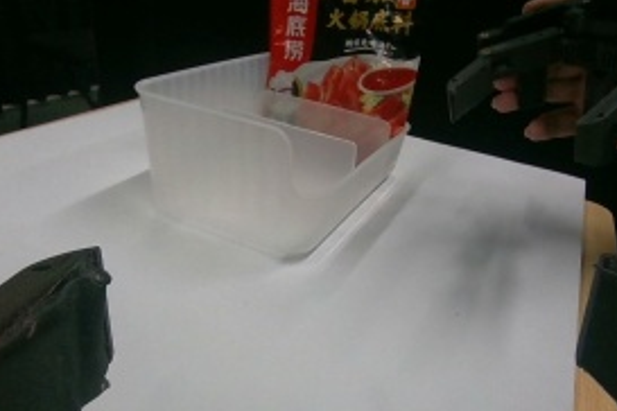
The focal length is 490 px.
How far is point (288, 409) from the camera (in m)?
0.23
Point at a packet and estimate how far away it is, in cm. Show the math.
Location: (342, 55)
Edges: (270, 58), (419, 58)
Size in pixels = 419 - 270 = 149 px
Real size ≈ 13.7 cm
Distance = focal length * real size / size in pixels = 490 * 13.7 / 149 = 45.1 cm
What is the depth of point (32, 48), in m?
1.71
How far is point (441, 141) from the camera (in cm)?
65.6
